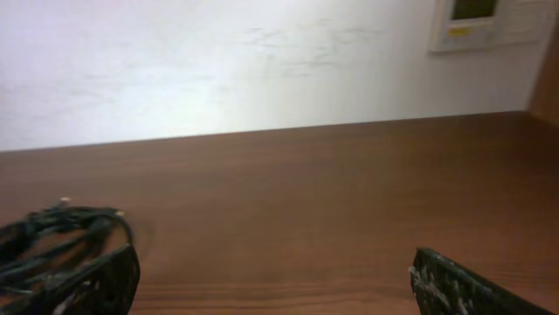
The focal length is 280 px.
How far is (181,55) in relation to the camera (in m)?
0.556

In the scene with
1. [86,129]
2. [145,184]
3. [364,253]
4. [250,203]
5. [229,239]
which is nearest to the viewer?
[364,253]

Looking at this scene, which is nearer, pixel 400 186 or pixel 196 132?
pixel 400 186

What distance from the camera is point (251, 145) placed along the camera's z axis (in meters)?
0.568

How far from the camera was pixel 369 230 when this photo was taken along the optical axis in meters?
0.342

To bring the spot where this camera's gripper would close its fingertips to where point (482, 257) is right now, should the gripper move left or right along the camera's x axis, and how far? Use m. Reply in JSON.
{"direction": "right", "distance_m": 0.217}

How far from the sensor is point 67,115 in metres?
0.608

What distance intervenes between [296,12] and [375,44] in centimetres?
16.6

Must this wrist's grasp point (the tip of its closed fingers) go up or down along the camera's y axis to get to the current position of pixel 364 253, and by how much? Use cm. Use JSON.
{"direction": "down", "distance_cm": 7.2}

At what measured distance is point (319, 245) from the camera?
1.073 ft

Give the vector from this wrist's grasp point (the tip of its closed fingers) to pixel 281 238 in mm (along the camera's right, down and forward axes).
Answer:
(6, 63, 247)

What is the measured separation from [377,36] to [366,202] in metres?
0.345

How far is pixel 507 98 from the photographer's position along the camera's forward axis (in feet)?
2.024

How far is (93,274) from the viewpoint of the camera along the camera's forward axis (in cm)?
7.2

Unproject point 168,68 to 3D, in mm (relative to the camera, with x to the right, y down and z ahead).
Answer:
(-218, -176, 566)

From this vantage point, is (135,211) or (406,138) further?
(406,138)

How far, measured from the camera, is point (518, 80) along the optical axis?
599mm

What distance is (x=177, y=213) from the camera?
15.64 inches

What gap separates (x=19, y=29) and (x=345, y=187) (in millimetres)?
654

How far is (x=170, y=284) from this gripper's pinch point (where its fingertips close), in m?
0.250

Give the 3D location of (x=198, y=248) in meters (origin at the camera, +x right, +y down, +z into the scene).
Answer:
(-0.093, 0.110, 0.337)

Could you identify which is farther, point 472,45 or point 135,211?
point 472,45

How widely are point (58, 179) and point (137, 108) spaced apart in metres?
0.199

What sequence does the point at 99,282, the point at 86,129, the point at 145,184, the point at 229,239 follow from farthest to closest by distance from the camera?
1. the point at 86,129
2. the point at 145,184
3. the point at 229,239
4. the point at 99,282

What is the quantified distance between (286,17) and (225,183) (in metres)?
0.326

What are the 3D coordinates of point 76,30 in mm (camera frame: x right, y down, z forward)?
(-377, -238, 528)

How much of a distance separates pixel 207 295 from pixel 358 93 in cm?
48.7
